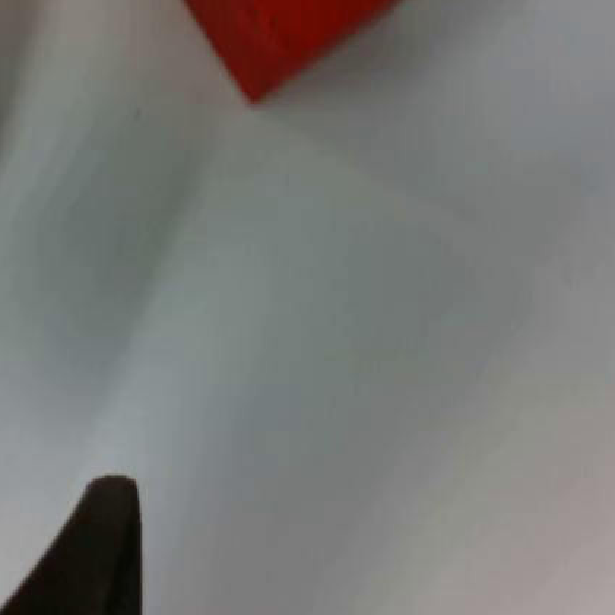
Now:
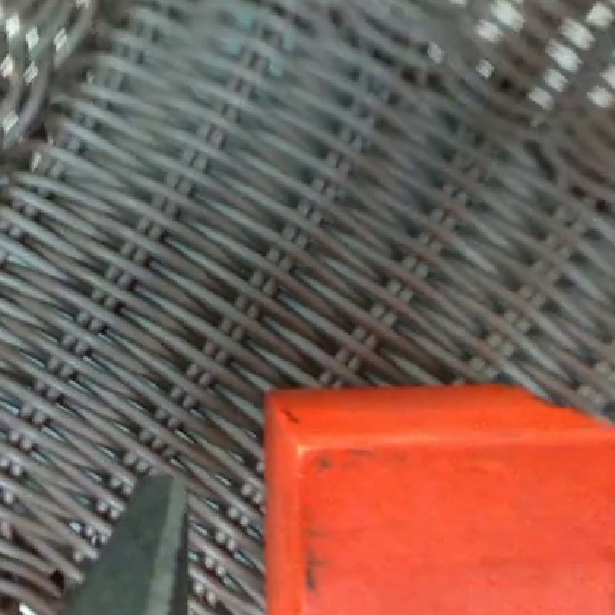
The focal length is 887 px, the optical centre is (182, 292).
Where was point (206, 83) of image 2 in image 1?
out of view
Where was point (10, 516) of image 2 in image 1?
out of view
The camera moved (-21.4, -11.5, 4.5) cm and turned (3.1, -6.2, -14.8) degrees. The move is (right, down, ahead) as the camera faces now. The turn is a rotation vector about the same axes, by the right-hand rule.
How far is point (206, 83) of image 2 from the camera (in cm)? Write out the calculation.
Same point in image 1: out of view, so can't triangulate
Depth ≈ 17.4 cm
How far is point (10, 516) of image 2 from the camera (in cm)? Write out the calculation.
Same point in image 1: out of view, so can't triangulate
Depth ≈ 17.9 cm
